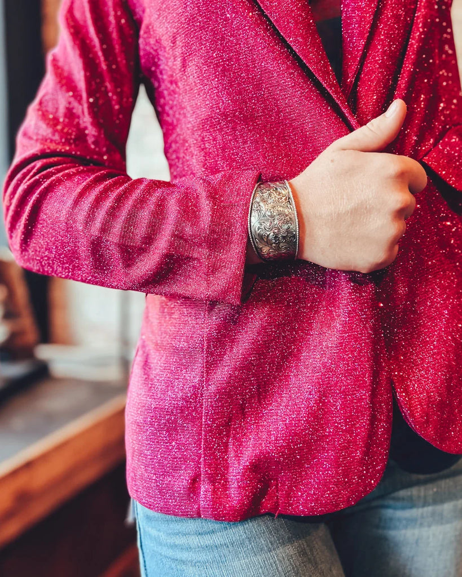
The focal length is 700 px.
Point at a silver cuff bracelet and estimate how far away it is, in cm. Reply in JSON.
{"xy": [273, 221], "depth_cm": 52.1}
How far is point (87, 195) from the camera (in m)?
0.54
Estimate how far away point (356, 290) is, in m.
0.54
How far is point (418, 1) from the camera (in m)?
0.55
